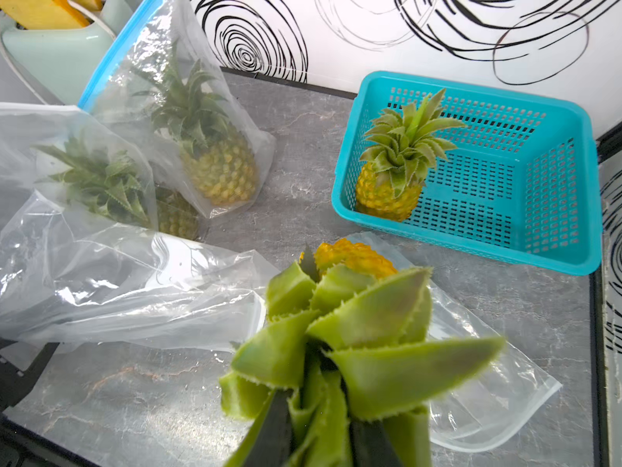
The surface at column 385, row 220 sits 35.4 cm from the camera.
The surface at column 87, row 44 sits 45.3 cm from the camera.
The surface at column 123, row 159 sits 32.2 cm from the camera.
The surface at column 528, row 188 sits 44.0 cm from the camera.
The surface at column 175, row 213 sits 40.5 cm from the camera.
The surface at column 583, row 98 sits 44.0 cm from the camera.
